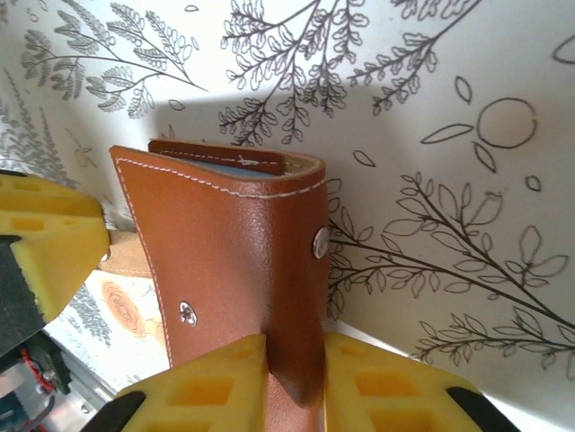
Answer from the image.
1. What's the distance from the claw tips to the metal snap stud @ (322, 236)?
3.6 cm.
